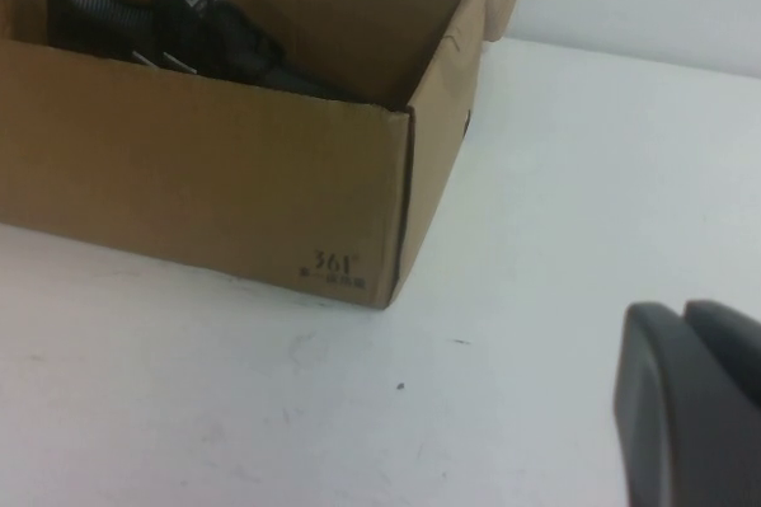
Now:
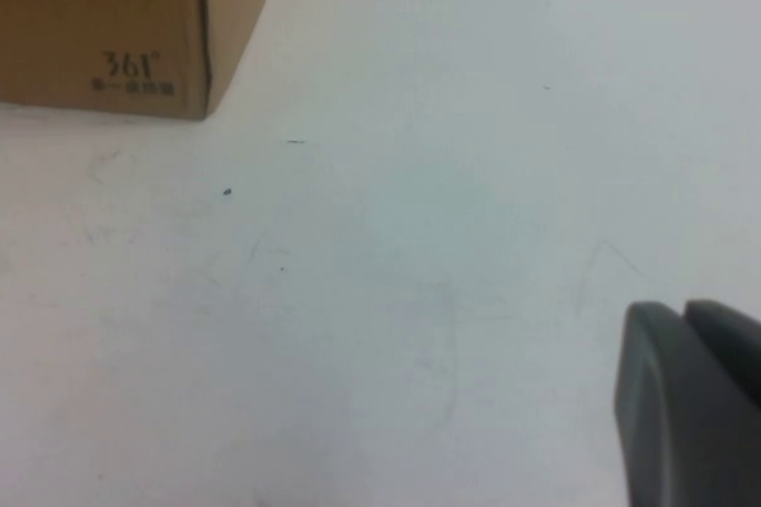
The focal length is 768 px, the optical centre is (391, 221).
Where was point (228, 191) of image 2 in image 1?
[401, 385]
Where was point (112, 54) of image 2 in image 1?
[321, 252]
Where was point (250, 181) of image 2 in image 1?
[420, 377]
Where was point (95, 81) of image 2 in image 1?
[303, 270]
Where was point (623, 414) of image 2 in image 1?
on the gripper
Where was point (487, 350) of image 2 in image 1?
out of view
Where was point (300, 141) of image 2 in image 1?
[465, 341]
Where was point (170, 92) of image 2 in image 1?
[362, 285]
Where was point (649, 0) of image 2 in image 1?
out of view
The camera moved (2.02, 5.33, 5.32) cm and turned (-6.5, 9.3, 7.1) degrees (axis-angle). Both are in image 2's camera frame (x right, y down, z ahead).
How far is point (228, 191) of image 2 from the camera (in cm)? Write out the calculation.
Match in image 1: (401, 385)
Lens distortion: small
Without the rotation = (401, 385) rotated by (6.5, -9.3, -7.1) degrees = (291, 302)
Shift in y = 302 − 191 = 111 px
Pixels from centre = 302 − 221 = 81 px
Depth = (focal length × move down − pixels from centre × move ahead) ÷ shift = (768 × 5.33 − 81 × 5.32) ÷ 111 = (4093.44 − 430.92) ÷ 111 = 3662.52 ÷ 111 = 33.0 cm
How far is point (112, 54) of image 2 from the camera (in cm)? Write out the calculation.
Match in image 1: (321, 252)
Lens distortion: small
Without the rotation = (321, 252) rotated by (6.5, -9.3, -7.1) degrees = (191, 181)
Shift in y = 181 − 54 = 127 px
Pixels from centre = 181 − 221 = -40 px
Depth = (focal length × move down − pixels from centre × move ahead) ÷ shift = (768 × 5.33 − (-40) × 5.32) ÷ 127 = (4093.44 − (-212.8)) ÷ 127 = 4306.24 ÷ 127 = 33.9 cm
